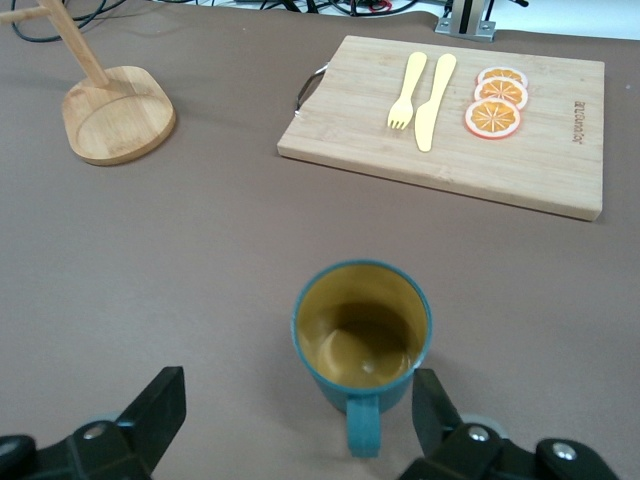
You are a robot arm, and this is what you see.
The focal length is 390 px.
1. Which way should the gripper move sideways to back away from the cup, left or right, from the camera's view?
left
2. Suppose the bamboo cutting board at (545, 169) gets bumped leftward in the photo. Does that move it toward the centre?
yes
